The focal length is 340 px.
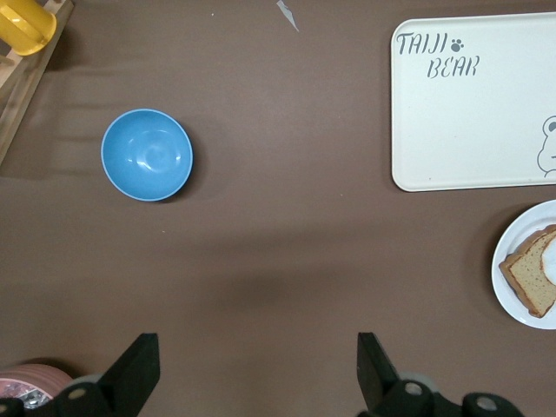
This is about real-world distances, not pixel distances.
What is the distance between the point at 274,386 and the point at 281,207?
1.056ft

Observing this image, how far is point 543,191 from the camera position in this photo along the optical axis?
0.559 m

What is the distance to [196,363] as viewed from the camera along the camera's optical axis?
0.590 metres

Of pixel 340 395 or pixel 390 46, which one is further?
pixel 340 395

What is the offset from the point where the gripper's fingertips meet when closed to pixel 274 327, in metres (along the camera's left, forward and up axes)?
(0.001, 0.419, -0.138)

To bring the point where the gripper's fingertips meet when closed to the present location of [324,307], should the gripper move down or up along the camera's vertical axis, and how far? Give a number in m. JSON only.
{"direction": "down", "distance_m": 0.102}

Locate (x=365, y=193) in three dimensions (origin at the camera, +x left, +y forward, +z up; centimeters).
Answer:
(-13.9, 55.5, 3.1)

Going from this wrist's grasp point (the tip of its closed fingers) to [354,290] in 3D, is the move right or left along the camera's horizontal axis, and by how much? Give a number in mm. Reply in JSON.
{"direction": "right", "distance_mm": 136}

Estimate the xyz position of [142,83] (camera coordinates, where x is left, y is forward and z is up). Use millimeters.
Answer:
(217, 527, 203)

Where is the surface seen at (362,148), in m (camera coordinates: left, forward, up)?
(-0.133, 0.545, 0.103)

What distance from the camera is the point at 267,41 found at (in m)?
0.521

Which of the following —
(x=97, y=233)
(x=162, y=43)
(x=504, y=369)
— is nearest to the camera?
(x=162, y=43)

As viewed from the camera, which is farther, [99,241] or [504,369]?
[504,369]

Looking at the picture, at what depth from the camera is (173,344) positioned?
58.5cm

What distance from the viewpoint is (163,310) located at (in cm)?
57.6

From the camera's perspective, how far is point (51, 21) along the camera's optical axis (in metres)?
0.467

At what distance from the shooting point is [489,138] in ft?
1.789

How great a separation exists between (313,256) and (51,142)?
1.521 ft

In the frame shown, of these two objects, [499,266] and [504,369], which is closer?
[499,266]

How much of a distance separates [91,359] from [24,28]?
0.521m

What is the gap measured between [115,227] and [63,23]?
12.65 inches

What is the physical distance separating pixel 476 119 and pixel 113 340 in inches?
28.20

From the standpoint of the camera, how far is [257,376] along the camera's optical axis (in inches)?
23.42

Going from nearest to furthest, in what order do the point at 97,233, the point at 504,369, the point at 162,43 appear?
the point at 162,43
the point at 97,233
the point at 504,369

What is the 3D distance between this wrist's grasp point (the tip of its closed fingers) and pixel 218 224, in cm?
40.7

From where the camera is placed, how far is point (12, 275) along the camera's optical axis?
565 millimetres

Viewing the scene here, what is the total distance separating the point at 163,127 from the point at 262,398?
49.4 centimetres
